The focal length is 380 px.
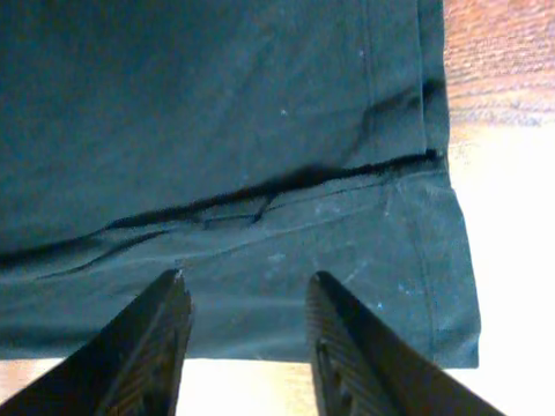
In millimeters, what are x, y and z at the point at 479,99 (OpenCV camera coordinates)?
(94, -51, 184)

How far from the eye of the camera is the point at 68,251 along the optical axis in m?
0.252

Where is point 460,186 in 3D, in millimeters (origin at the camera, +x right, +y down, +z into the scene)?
(91, -11, 195)

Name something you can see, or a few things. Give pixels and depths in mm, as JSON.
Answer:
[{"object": "shirt", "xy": [168, 116], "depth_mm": 214}]

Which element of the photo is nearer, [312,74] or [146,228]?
[312,74]

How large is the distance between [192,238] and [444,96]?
15.8 centimetres

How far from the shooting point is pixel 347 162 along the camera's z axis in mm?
200

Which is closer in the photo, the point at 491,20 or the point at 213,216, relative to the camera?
the point at 491,20

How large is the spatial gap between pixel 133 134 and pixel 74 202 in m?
0.068

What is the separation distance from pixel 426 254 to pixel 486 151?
0.192ft

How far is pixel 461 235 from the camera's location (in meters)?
0.200

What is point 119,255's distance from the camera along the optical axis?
0.243m

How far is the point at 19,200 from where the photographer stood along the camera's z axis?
252 millimetres

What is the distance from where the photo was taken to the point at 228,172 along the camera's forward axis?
0.215 meters

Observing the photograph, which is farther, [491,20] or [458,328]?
[458,328]

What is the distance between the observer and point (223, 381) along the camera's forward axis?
25.6 centimetres

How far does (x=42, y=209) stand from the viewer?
25.0cm

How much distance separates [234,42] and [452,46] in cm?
10.6
